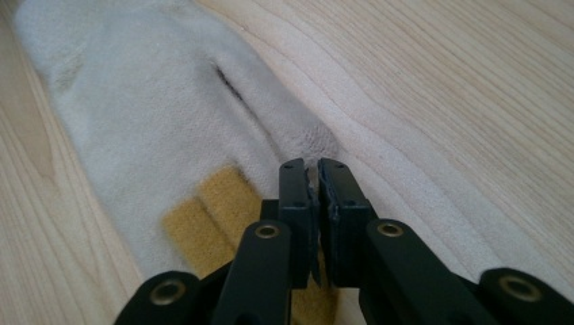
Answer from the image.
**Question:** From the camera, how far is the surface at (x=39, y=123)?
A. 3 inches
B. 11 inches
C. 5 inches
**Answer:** C

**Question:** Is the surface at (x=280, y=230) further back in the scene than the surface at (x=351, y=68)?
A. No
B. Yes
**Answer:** A

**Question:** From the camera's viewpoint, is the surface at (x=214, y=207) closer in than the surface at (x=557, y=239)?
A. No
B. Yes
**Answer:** B

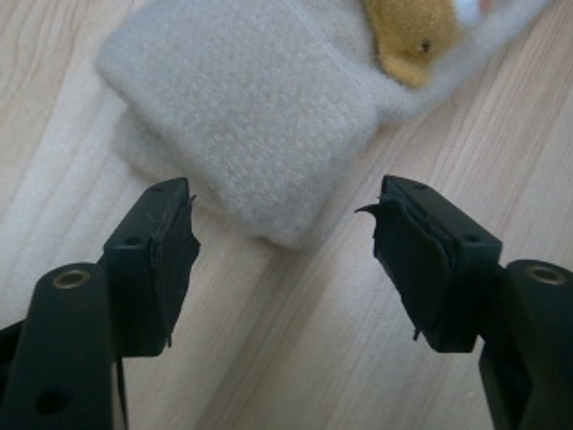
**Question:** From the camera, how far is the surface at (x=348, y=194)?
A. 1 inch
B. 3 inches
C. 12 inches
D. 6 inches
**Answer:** D

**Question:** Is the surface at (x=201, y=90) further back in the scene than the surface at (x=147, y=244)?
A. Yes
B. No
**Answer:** A

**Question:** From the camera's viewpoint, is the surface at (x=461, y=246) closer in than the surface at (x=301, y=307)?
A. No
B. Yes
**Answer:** B

